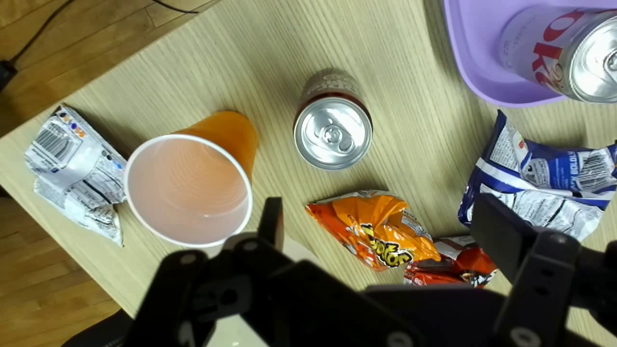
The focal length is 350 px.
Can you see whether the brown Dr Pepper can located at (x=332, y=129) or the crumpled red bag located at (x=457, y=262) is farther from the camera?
crumpled red bag
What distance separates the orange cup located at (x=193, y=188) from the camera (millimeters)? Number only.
312
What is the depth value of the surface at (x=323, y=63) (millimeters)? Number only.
324
